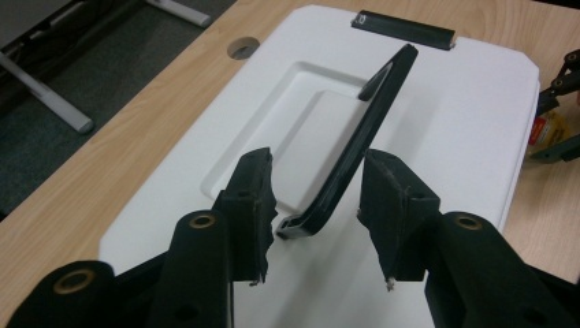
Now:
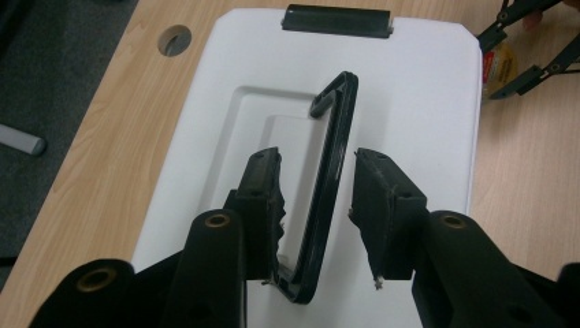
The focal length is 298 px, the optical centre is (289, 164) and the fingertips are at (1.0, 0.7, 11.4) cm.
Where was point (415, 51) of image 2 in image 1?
[473, 66]
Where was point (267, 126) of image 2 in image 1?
[313, 100]
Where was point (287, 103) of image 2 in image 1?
[339, 85]
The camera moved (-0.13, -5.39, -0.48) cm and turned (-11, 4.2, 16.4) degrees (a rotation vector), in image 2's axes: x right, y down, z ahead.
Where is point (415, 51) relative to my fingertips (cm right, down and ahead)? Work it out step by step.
Match in image 1: (473, 66)
Lens distortion: small
Corrected for the turn = (473, 66) rotated by (11, -4.2, -16.4) degrees = (416, -46)
Disparity in y = -46 - 51 = -97 px
Pixels from centre = -46 - 164 = -210 px
Depth = (focal length · move down - pixels from centre · move ahead) / disparity = (298 · (-5.39) - (-210) · (-0.48)) / (-97) = (-1606.22 - 100.8) / (-97) = -1707.02 / (-97) = 17.6 cm
Right of the camera = (x - centre x) · depth / focal length = (415 - 289) · 17.6 / 298 = 7.4 cm
Down from the camera = (y - centre y) · depth / focal length = (51 - 164) · 17.6 / 298 = -6.7 cm
Offset = (right, down, depth) - fingertips = (7.4, -6.7, 17.6) - (1.0, 0.7, 11.4) = (6.4, -7.4, 6.2) cm
Between the fingers? no
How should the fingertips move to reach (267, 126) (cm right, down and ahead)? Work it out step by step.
Match in image 1: (313, 100)
Lens distortion: small
Corrected for the turn = (313, 100) rotated by (11, -4.2, -16.4) degrees = (263, 36)
Disparity in y = 36 - 126 = -90 px
Pixels from centre = 36 - 164 = -128 px
Depth = (focal length · move down - pixels from centre · move ahead) / disparity = (298 · (-5.39) - (-128) · (-0.48)) / (-90) = (-1606.22 - 61.44) / (-90) = -1667.66 / (-90) = 18.5 cm
Right of the camera = (x - centre x) · depth / focal length = (267 - 289) · 18.5 / 298 = -1.4 cm
Down from the camera = (y - centre y) · depth / focal length = (126 - 164) · 18.5 / 298 = -2.4 cm
Offset = (right, down, depth) - fingertips = (-1.4, -2.4, 18.5) - (1.0, 0.7, 11.4) = (-2.4, -3.1, 7.1) cm
Between the fingers? no
